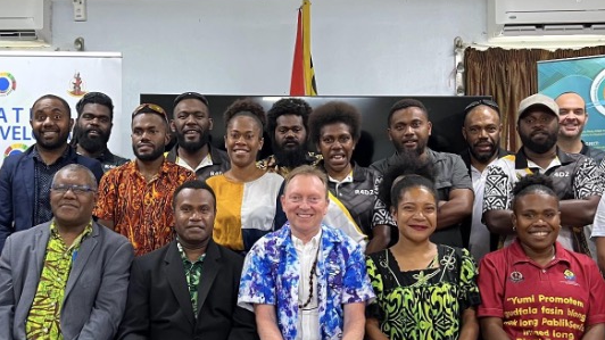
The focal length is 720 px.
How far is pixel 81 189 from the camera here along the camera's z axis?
3.09 meters

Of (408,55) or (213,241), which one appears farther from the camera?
(408,55)

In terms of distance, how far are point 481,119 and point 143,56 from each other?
3592 millimetres

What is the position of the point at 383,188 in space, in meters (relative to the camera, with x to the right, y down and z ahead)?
(0.39, 0.09, 3.58)

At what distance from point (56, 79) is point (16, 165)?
183 cm

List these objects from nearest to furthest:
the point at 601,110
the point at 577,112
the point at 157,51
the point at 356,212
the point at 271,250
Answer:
the point at 271,250
the point at 356,212
the point at 577,112
the point at 601,110
the point at 157,51

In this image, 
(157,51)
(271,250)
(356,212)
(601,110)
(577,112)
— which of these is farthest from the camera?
(157,51)

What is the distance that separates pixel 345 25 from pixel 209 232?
402 centimetres

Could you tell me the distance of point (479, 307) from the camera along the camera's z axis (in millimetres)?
3063

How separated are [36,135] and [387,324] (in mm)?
2192

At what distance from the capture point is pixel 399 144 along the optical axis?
4.03 meters

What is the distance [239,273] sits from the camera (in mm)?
3128

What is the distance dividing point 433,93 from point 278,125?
291cm

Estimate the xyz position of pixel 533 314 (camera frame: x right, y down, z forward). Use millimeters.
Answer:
(943, 594, 3026)

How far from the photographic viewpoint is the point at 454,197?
12.2 ft

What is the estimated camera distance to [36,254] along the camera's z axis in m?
3.01

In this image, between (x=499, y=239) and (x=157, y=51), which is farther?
(x=157, y=51)

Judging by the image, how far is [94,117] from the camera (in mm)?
4200

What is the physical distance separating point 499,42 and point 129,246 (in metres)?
4.68

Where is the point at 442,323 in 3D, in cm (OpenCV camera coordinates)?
(57, 63, 297)

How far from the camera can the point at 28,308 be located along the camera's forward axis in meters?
2.89

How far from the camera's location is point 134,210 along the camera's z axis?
3.60m

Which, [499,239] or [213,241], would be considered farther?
[499,239]
